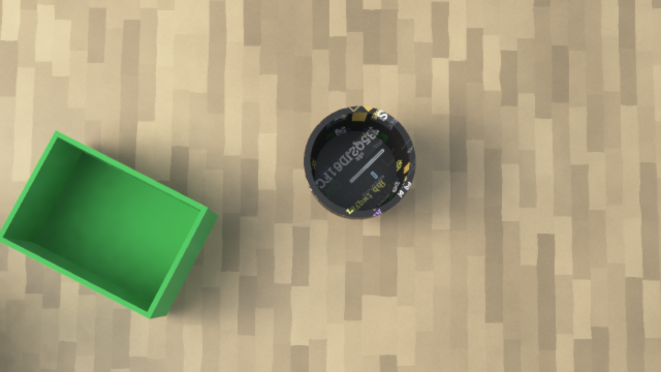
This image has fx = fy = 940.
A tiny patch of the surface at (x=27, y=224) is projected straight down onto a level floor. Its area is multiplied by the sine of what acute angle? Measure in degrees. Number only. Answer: 0
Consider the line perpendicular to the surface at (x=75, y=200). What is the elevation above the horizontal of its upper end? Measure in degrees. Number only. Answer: 90
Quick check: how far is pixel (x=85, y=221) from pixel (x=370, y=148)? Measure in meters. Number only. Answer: 0.134
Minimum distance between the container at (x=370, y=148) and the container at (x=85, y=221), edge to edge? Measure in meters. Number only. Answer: 0.042
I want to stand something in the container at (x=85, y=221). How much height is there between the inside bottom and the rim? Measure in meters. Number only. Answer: 0.043
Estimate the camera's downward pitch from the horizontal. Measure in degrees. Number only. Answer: 84
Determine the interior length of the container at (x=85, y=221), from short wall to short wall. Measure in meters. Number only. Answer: 0.067
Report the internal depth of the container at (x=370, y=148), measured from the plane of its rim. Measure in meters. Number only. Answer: 0.036
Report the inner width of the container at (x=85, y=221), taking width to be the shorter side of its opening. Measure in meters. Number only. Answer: 0.047
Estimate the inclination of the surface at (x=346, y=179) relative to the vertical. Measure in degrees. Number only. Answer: 90
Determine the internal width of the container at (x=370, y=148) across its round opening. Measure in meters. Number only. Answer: 0.042
